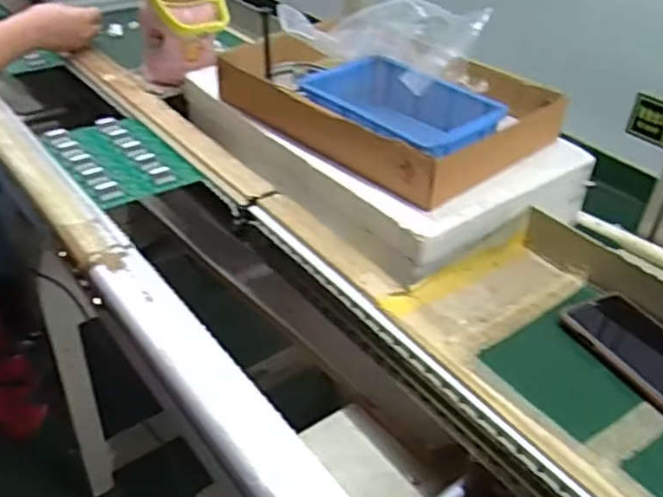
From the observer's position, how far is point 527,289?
0.629 meters

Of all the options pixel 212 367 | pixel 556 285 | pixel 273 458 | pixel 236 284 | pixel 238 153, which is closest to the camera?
pixel 273 458

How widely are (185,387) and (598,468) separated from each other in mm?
298

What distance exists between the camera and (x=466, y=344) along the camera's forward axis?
0.550 m

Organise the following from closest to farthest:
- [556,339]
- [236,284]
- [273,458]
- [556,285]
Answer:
[273,458], [556,339], [556,285], [236,284]

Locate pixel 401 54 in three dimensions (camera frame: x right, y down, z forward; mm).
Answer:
(86, -238, 821)

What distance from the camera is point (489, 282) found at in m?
0.634

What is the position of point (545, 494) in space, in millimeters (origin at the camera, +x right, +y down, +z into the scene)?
(153, 176, 479)

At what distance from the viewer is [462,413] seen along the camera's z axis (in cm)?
52.1

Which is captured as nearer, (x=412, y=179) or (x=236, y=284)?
(x=412, y=179)

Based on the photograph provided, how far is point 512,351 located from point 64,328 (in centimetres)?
66.2

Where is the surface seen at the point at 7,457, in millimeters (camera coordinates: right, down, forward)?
(-593, 383, 1219)

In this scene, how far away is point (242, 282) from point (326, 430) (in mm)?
213

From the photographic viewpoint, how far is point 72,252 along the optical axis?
2.080 ft

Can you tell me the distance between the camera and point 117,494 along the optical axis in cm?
120.5

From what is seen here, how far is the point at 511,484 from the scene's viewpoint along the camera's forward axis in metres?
0.502

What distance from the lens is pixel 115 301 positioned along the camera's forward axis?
57.4cm

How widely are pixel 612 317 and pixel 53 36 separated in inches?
32.91

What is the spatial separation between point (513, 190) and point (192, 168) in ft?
1.183

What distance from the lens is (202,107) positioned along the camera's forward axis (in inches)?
35.35

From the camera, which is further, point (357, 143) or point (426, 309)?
point (357, 143)

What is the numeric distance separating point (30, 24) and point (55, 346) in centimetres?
45.8

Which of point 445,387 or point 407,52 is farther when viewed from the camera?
point 407,52
